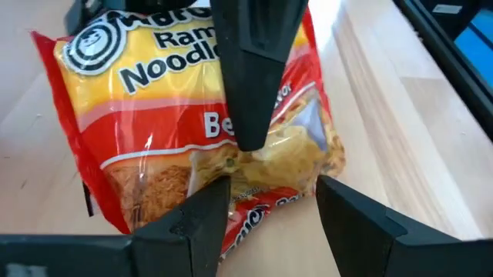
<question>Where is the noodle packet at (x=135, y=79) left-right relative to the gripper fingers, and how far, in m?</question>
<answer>left: 0.050</answer>
